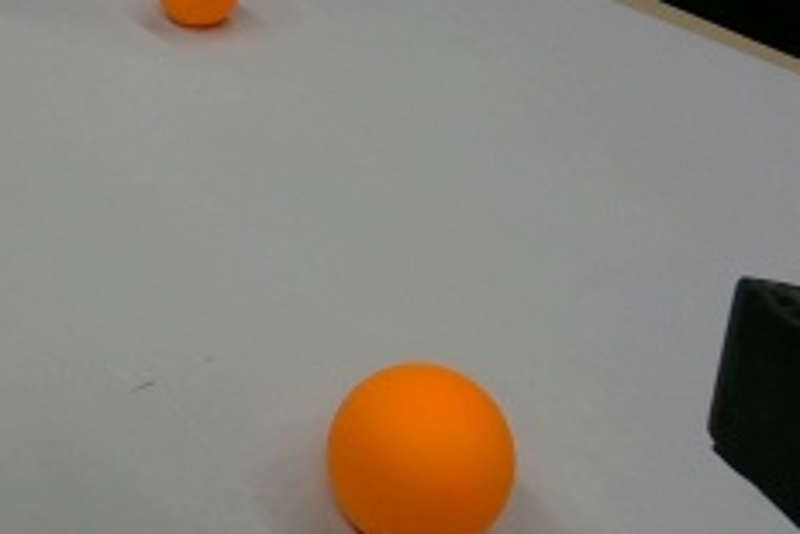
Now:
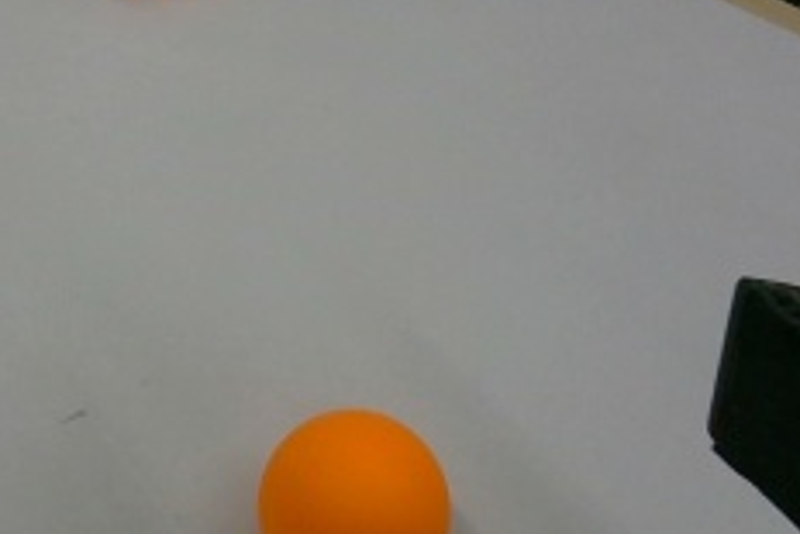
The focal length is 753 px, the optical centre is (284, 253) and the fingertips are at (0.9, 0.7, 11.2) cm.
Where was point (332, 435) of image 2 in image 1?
[399, 385]
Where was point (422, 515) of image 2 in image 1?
[489, 457]
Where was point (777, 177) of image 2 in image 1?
[792, 197]
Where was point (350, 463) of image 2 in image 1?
[417, 409]
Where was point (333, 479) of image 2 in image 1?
[401, 425]
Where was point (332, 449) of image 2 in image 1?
[400, 397]
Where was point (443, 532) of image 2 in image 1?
[509, 476]
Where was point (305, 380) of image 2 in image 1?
[359, 364]
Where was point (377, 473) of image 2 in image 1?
[444, 418]
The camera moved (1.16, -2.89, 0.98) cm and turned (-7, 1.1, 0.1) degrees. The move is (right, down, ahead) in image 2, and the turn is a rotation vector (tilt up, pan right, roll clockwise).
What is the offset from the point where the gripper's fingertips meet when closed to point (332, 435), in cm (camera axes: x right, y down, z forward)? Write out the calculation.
In image 1: (399, 385)
Lens distortion: small
Corrected for the turn = (399, 385) rotated by (7, -1.1, -0.1) degrees = (383, 291)
Shift in y = 291 - 435 = -144 px
Pixels from centre = 291 - 253 = 38 px
Depth = (focal length * move down - pixels from centre * move ahead) / shift = (753 * (-2.89) - 38 * 0.98) / (-144) = (-2176.17 - 37.24) / (-144) = -2213.41 / (-144) = 15.4 cm
Right of the camera = (x - centre x) * depth / focal length = (332 - 284) * 15.4 / 753 = 1.0 cm
Down from the camera = (y - centre y) * depth / focal length = (435 - 253) * 15.4 / 753 = 3.7 cm
From the fingertips = (right, down, depth) - fingertips = (1.0, 3.7, 15.4) - (0.9, 0.7, 11.2) = (0.1, 3.0, 4.2) cm
Between the fingers? no
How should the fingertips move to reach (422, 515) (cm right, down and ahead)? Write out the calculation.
In image 1: (489, 457)
Lens distortion: small
Corrected for the turn = (489, 457) rotated by (7, -1.1, -0.1) degrees = (469, 360)
Shift in y = 360 - 515 = -155 px
Pixels from centre = 360 - 253 = 107 px
Depth = (focal length * move down - pixels from centre * move ahead) / shift = (753 * (-2.89) - 107 * 0.98) / (-155) = (-2176.17 - 104.86) / (-155) = -2281.03 / (-155) = 14.7 cm
Right of the camera = (x - centre x) * depth / focal length = (422 - 284) * 14.7 / 753 = 2.7 cm
Down from the camera = (y - centre y) * depth / focal length = (515 - 253) * 14.7 / 753 = 5.1 cm
From the fingertips = (right, down, depth) - fingertips = (2.7, 5.1, 14.7) - (0.9, 0.7, 11.2) = (1.8, 4.4, 3.5) cm
Between the fingers? no
